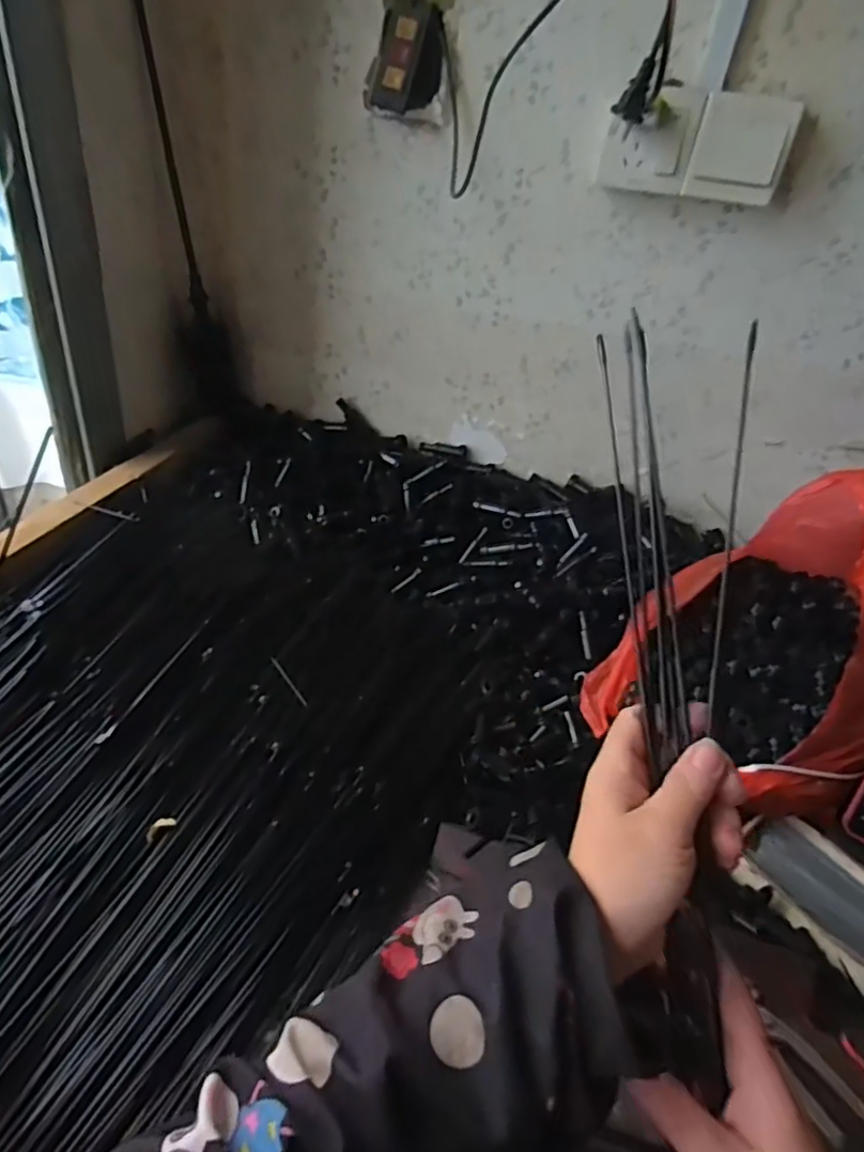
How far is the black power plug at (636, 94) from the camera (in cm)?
52.1
